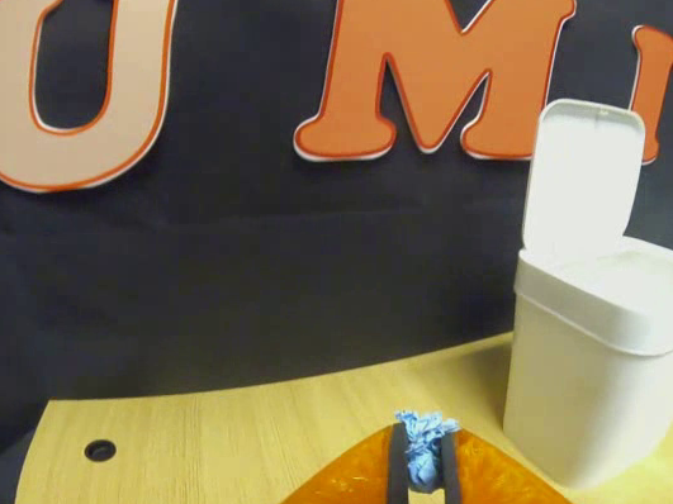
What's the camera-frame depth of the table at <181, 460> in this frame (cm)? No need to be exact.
43 centimetres
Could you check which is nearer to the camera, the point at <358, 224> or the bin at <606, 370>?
The bin at <606, 370>
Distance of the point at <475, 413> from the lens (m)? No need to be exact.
0.50 metres
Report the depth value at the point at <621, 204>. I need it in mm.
431 millimetres
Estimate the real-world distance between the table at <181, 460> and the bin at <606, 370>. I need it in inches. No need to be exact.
20 inches
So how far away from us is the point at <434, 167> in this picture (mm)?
477 millimetres
